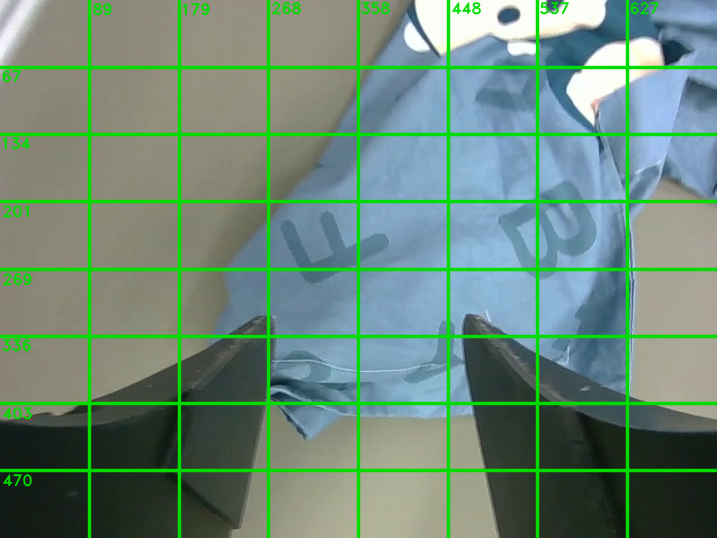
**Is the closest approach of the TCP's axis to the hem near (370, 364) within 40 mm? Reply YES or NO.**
NO

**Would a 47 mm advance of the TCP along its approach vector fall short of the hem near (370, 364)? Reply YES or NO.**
NO

